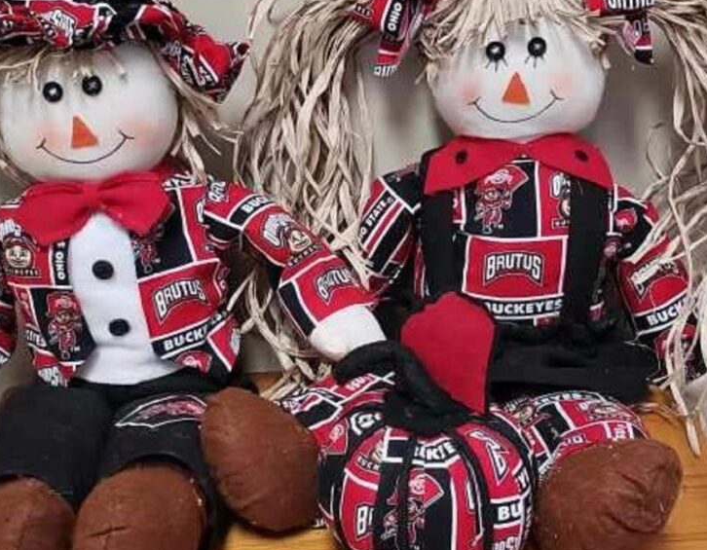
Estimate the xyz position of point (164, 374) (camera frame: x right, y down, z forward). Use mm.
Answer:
(-120, 63, 756)

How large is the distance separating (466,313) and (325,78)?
0.19 meters

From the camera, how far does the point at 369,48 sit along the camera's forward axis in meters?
0.81

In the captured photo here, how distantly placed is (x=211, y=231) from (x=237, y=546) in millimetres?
197

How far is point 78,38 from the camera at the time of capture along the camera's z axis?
2.21 feet

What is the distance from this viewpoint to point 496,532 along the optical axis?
61 cm

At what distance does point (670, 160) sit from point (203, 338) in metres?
0.35

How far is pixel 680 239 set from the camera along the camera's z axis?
79 centimetres

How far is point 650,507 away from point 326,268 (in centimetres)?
25

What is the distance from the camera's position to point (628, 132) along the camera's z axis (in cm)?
83

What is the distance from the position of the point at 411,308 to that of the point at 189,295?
0.15 m

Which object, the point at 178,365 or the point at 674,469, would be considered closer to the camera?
the point at 674,469

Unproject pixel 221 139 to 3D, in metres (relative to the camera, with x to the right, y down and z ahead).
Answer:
(-0.09, -0.09, 0.82)

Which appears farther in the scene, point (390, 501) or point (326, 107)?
point (326, 107)

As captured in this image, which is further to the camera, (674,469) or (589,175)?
(589,175)

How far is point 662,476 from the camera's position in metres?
0.61

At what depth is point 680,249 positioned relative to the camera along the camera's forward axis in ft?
2.62

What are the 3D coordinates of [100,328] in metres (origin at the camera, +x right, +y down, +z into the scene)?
(-0.16, 0.03, 0.74)

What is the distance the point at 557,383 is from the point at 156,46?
12.5 inches

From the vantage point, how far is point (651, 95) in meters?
0.82

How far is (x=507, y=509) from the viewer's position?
0.62 metres
